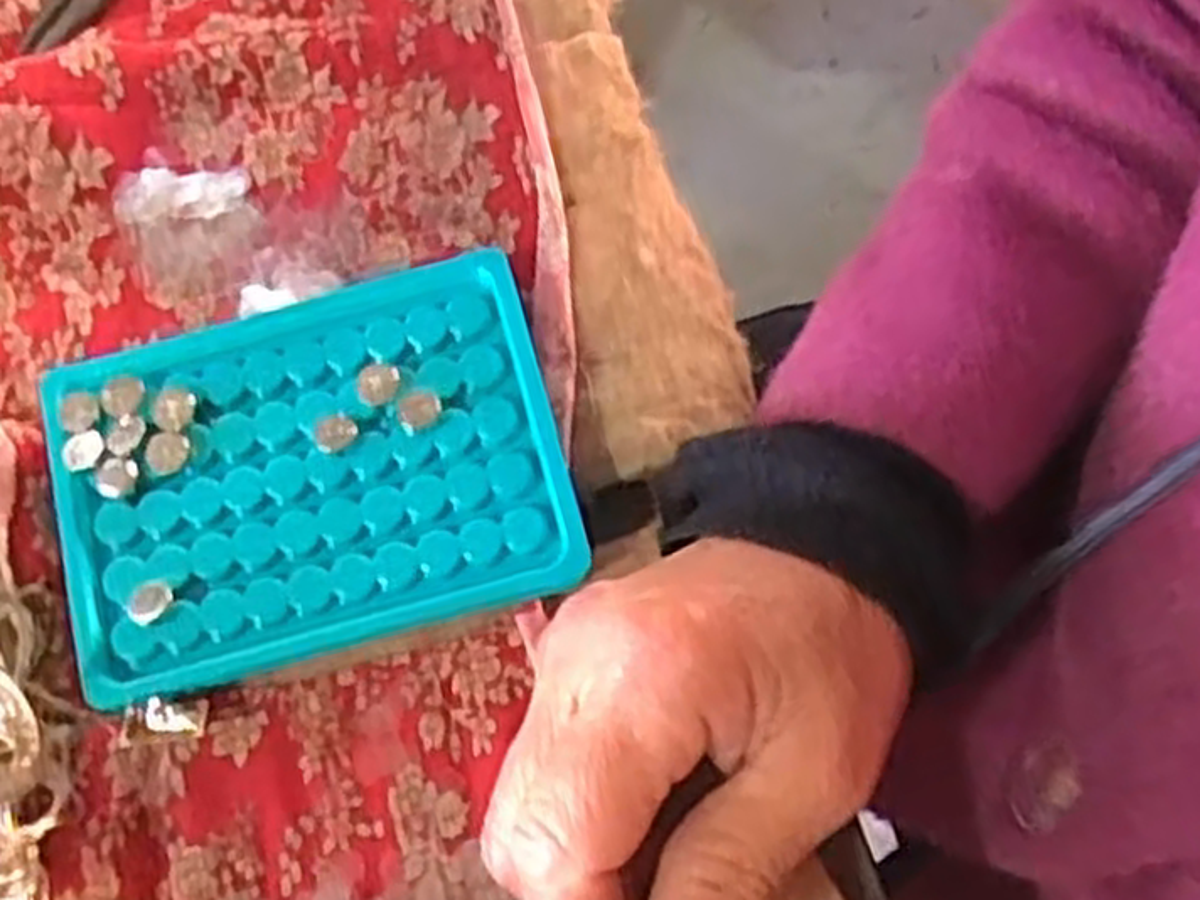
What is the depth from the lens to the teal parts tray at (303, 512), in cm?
34.2
